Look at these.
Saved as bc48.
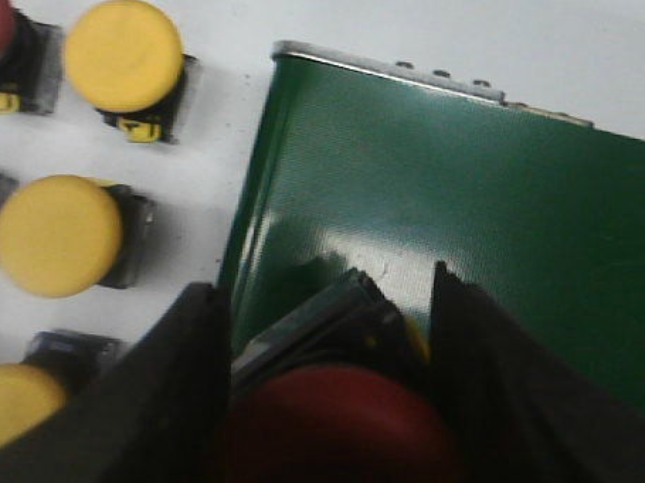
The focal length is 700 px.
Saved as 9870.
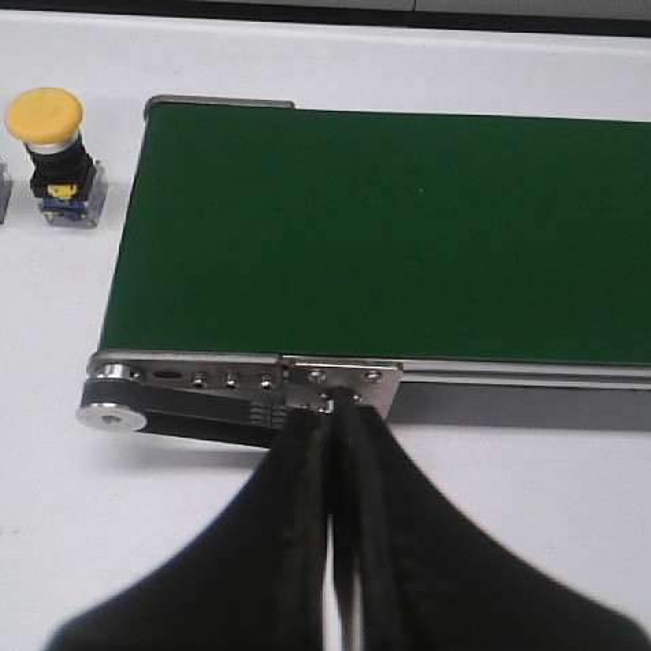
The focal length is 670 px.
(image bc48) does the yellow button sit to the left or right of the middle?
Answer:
Left.
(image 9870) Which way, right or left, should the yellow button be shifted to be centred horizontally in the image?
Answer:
Right.
